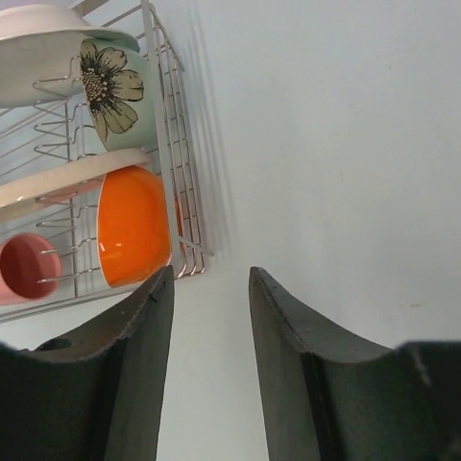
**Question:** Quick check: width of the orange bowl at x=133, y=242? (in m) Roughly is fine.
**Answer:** 0.05m

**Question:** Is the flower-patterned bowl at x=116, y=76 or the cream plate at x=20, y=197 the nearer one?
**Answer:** the cream plate

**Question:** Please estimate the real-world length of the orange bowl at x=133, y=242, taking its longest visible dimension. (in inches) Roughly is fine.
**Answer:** 4in

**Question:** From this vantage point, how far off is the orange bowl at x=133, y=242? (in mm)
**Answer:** 292mm

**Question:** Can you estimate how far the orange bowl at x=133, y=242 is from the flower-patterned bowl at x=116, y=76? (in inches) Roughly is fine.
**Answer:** 6in

